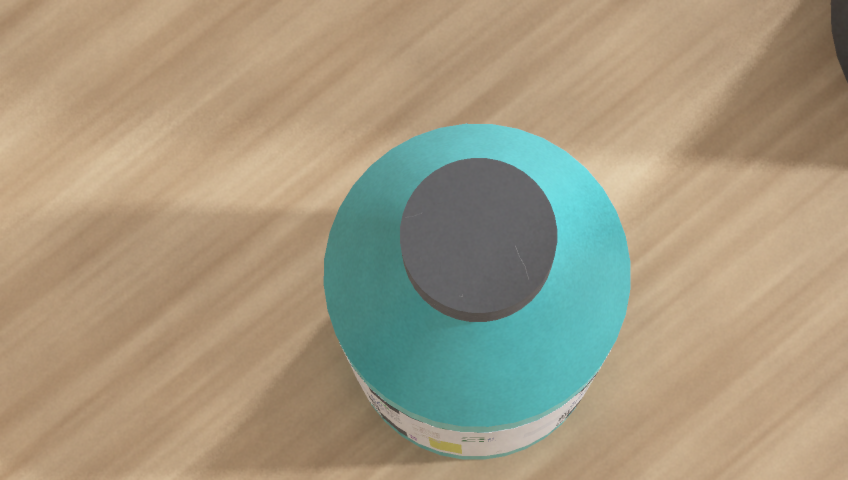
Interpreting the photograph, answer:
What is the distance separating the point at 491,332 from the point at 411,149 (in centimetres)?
4.9

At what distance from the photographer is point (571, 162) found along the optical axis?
0.421 meters

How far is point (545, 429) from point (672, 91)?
0.109 metres

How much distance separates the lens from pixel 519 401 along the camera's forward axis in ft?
1.342

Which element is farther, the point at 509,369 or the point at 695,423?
the point at 695,423

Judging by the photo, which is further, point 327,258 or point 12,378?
point 12,378

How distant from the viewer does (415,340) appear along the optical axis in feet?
1.309

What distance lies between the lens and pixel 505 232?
14.74 inches

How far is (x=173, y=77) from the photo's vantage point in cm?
53.6

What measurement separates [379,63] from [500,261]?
0.172 metres

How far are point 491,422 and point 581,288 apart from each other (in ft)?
0.115

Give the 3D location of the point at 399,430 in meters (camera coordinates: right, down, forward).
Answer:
(-0.006, 0.048, 0.496)

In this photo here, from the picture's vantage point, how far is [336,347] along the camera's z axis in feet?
1.712

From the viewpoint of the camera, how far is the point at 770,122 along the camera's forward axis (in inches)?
20.88

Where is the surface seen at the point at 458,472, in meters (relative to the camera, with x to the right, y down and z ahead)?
(0.009, 0.061, 0.516)

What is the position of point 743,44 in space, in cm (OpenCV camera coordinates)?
(8.7, -5.3, 53.4)

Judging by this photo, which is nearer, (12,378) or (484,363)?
(484,363)

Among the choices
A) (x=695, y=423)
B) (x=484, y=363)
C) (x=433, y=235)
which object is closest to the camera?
(x=433, y=235)

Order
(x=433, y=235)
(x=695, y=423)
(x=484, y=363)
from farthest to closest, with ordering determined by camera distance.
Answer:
(x=695, y=423) → (x=484, y=363) → (x=433, y=235)

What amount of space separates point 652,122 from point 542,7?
0.143ft

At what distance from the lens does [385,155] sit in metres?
0.423

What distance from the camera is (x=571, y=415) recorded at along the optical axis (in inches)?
20.38

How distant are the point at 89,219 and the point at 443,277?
0.183 metres
